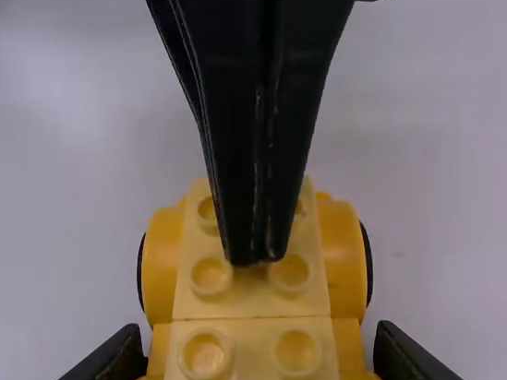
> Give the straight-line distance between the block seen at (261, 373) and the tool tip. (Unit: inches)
1.2 inches
